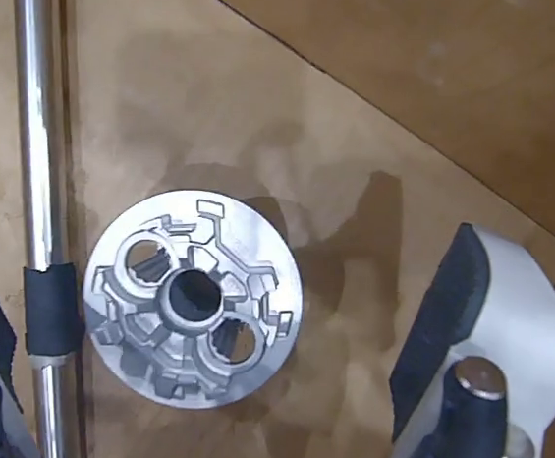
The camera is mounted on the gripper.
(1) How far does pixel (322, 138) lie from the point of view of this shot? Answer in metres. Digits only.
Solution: 0.190
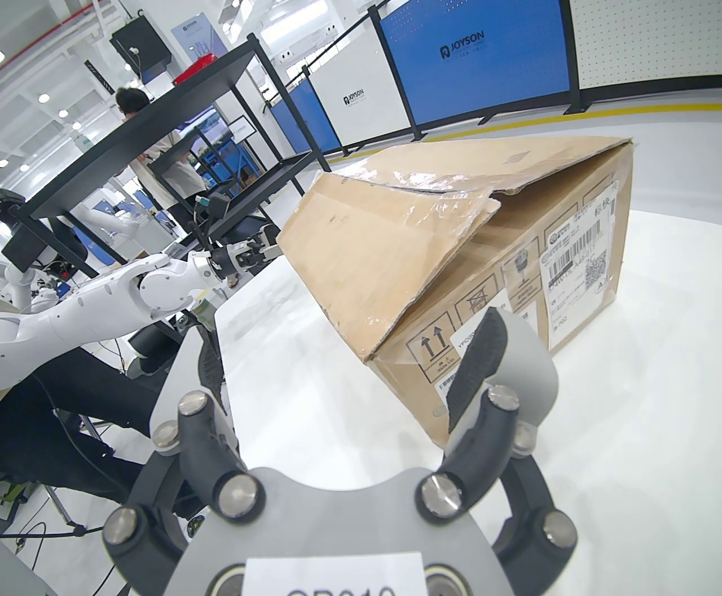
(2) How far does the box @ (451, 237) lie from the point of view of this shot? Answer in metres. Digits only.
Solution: 0.157
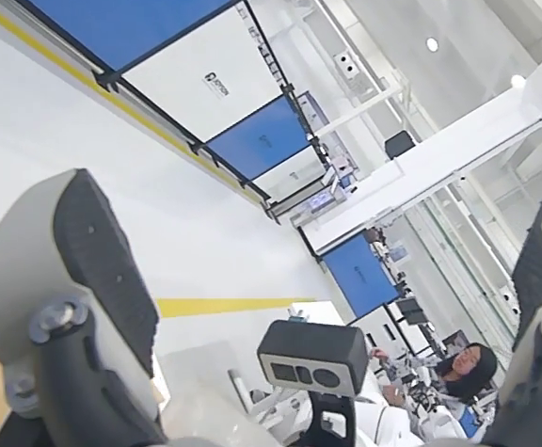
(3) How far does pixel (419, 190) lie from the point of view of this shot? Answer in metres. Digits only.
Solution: 7.367
